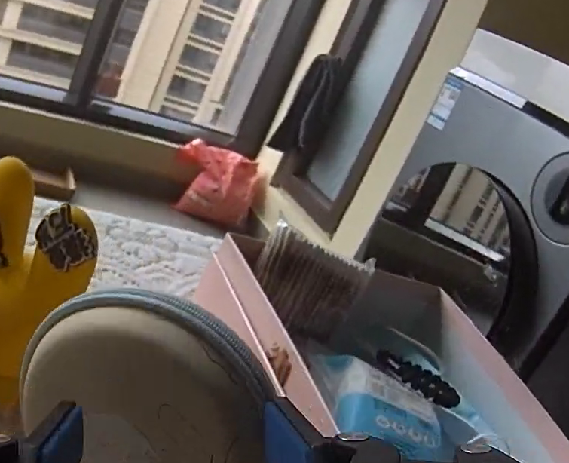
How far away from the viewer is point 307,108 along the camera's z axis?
1885mm

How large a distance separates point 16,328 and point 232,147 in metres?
1.948

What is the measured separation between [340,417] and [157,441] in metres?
0.163

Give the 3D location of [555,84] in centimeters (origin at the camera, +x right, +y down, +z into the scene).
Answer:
(61.9, -33.0, 113.3)

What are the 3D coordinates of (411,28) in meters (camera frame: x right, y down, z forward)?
(0.406, -0.615, 1.626)

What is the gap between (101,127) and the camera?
1.825m

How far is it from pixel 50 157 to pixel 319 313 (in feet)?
5.443

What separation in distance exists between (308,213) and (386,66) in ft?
1.760

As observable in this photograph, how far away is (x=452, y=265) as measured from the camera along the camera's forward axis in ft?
3.880

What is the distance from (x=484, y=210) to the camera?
1.138 m

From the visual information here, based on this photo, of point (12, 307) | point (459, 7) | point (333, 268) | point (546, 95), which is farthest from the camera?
point (459, 7)

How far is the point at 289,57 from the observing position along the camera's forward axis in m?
2.052

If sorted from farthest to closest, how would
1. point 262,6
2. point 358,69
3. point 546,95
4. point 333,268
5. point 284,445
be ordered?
point 262,6
point 358,69
point 546,95
point 333,268
point 284,445

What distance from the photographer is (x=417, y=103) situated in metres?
1.527

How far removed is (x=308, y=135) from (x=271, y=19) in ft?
1.628

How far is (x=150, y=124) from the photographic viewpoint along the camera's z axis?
1.946m

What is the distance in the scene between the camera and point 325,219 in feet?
5.840

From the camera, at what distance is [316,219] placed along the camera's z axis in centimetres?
181.4

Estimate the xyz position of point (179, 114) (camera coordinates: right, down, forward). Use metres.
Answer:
(-0.381, -0.438, 2.059)

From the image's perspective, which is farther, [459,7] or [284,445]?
[459,7]

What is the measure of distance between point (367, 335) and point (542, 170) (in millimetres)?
880

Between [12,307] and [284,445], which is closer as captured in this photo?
[284,445]

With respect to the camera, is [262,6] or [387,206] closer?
[387,206]
